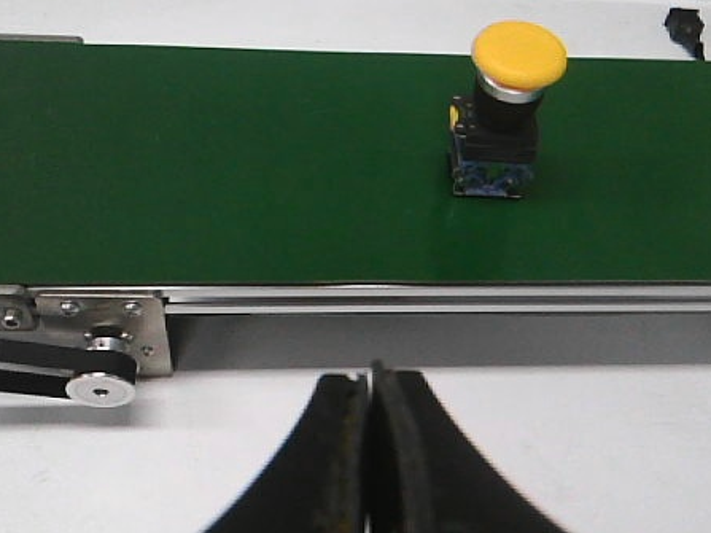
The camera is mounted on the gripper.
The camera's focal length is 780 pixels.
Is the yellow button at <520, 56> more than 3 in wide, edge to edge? no
